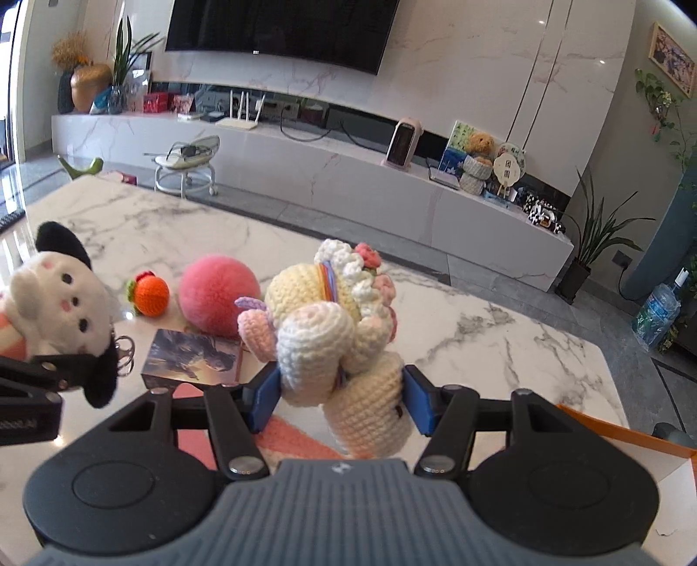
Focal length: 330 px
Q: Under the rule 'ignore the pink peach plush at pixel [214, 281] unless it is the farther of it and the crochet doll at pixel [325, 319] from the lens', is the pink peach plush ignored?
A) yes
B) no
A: B
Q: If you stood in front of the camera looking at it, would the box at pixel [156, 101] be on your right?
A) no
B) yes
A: B
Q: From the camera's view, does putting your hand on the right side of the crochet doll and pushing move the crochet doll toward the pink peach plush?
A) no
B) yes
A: B
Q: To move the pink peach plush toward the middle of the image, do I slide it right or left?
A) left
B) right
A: B
